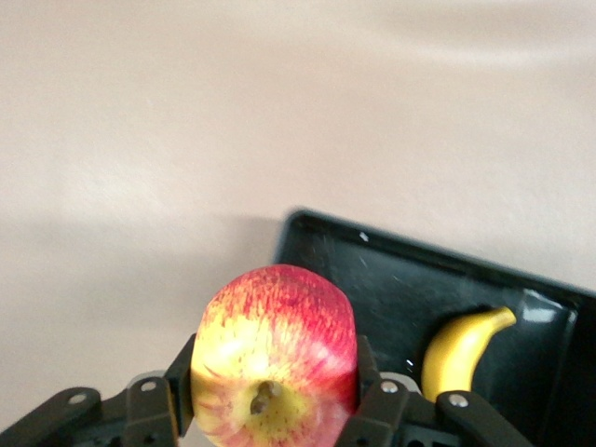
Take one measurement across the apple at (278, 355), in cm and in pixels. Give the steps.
Real span ≈ 5.7 cm
Opposite edges: (192, 355), (356, 355)
Span in the image = 356 - 192 = 164 px
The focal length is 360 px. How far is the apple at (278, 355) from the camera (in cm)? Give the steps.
Depth = focal length * real span / span in the image = 360 * 5.7 / 164 = 12.5 cm
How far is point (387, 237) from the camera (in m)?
0.274
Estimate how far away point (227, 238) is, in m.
0.361
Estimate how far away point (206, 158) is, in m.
0.360
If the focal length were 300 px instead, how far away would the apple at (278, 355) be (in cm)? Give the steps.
Depth = focal length * real span / span in the image = 300 * 5.7 / 164 = 10.4 cm
